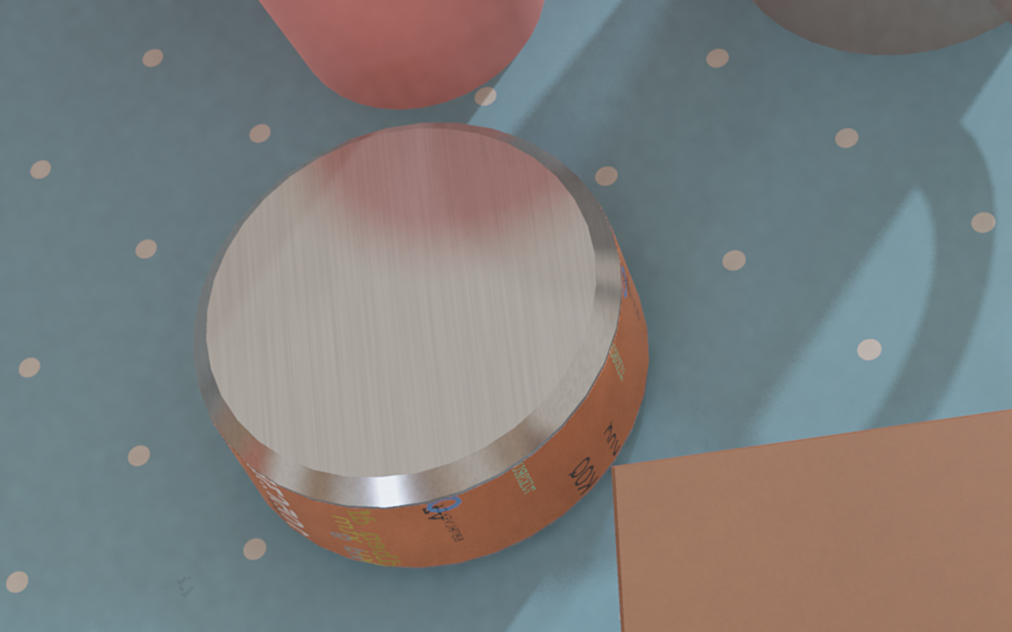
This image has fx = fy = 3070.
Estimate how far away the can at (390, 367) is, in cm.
58.0
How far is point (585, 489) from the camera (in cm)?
58.8
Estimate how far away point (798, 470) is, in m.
0.532
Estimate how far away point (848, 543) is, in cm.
52.3
